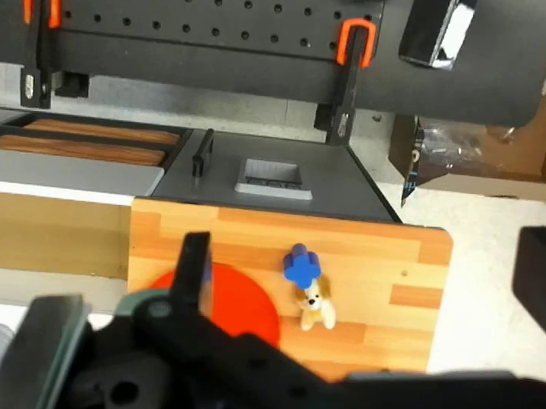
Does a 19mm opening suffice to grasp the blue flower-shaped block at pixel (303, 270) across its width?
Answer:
nope
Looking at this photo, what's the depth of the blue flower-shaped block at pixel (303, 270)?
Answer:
653mm
